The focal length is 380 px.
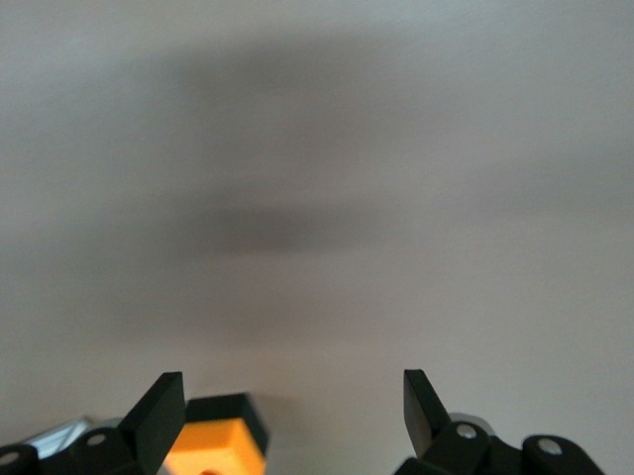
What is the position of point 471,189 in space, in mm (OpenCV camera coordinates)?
(108, -35, 271)

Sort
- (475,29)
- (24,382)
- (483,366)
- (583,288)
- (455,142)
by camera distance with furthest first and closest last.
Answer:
1. (24,382)
2. (483,366)
3. (583,288)
4. (455,142)
5. (475,29)

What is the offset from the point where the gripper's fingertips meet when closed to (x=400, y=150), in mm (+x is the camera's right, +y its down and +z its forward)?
(67, -120, 100)

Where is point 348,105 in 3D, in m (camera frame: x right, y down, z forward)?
(0.019, -0.088, 0.253)

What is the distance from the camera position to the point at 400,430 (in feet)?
1.319

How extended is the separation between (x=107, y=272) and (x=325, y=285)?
19.4 centimetres

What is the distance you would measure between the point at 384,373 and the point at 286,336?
100mm

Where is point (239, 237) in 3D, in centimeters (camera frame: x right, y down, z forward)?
(-6.4, -0.2, 30.8)

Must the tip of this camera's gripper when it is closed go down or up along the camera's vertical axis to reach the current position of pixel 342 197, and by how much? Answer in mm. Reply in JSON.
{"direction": "up", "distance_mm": 91}

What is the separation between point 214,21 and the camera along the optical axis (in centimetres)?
23.7

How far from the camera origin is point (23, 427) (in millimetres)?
462

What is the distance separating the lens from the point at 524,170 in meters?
0.262

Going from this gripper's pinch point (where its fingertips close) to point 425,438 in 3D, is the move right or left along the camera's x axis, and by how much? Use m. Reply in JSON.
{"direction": "right", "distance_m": 0.044}

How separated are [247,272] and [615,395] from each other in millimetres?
355

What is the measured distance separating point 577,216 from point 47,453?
1.880 feet

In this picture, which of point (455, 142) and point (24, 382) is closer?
point (455, 142)

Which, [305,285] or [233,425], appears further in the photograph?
[233,425]

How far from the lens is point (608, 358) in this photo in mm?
331

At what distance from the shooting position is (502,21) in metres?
0.222

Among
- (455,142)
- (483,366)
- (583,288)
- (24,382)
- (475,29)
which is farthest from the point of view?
(24,382)

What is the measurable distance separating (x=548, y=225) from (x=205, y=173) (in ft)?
0.838

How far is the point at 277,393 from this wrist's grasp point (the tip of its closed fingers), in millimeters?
251

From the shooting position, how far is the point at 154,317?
0.358m

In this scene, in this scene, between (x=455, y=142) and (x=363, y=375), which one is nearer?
(x=455, y=142)

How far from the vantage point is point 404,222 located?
28.8 cm

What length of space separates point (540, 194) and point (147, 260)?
31.3 centimetres

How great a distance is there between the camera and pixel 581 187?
0.263 meters
